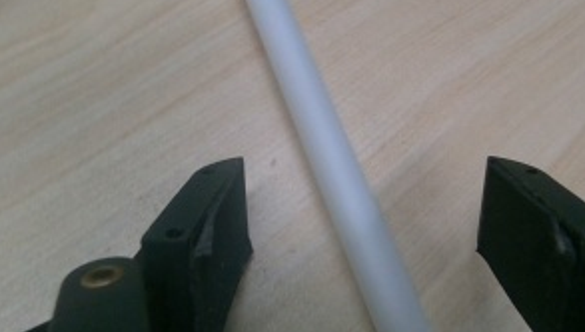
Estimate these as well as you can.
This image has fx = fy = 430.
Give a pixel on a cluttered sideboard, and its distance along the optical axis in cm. Not found
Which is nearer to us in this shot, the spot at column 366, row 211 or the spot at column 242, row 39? spot at column 366, row 211
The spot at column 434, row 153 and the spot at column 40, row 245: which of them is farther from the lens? spot at column 434, row 153
